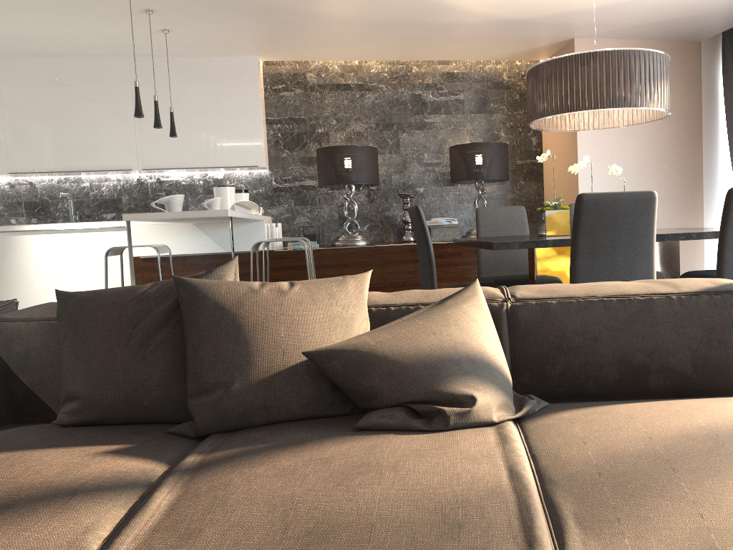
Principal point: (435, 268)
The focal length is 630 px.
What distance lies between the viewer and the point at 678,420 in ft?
4.19

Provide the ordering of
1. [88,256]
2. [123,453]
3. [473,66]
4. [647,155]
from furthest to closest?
[473,66], [647,155], [88,256], [123,453]

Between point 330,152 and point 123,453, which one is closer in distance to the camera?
point 123,453

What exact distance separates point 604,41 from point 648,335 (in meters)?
4.91

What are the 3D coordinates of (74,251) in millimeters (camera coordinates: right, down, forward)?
(-3119, -147, 5441)

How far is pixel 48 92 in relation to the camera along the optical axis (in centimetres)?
565

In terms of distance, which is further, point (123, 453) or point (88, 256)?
point (88, 256)

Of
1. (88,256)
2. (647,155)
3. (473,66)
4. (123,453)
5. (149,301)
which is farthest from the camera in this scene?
(473,66)

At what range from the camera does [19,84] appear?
5604mm

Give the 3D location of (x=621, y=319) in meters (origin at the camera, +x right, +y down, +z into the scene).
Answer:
(0.48, 0.13, 1.62)

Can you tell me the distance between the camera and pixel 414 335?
4.65 feet

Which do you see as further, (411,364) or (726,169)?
(726,169)

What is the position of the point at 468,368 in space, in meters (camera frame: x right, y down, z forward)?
(0.07, 0.22, 1.37)

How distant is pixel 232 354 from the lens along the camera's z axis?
140 cm

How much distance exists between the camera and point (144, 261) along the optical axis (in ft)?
18.2

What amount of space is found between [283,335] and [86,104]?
536 centimetres

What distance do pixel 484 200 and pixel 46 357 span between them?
503cm

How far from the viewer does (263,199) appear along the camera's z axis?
633 centimetres

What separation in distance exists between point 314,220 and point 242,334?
16.8 feet

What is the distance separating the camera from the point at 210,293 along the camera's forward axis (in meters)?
1.49

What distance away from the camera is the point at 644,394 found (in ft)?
5.34

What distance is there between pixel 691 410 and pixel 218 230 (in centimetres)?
499

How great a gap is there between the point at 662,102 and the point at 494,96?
348cm
